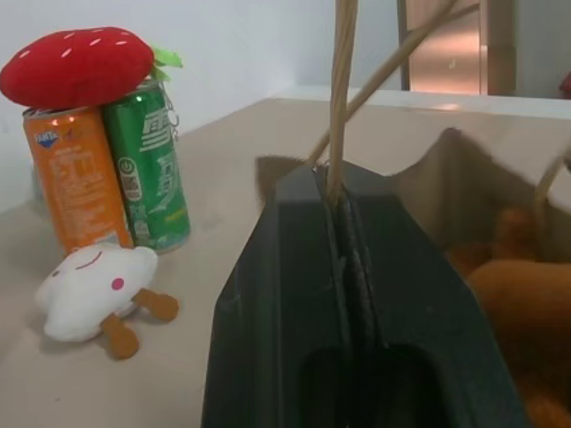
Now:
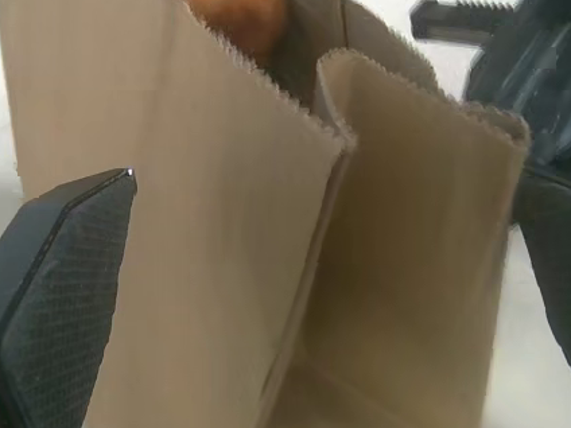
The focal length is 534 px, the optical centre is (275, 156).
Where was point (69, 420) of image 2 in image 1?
on the gripper
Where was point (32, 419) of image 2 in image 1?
on the gripper
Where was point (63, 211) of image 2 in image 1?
on the gripper
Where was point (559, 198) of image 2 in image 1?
on the gripper
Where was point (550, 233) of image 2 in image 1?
on the gripper
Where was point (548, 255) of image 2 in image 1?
on the gripper
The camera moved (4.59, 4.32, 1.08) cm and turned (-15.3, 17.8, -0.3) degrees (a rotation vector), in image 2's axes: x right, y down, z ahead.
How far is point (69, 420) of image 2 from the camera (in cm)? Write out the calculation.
Match in image 1: it moves with the camera, so can't triangulate
Depth by eye: about 6.8 cm
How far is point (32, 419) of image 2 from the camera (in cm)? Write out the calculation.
Match in image 1: it moves with the camera, so can't triangulate
Depth by eye: about 6.0 cm
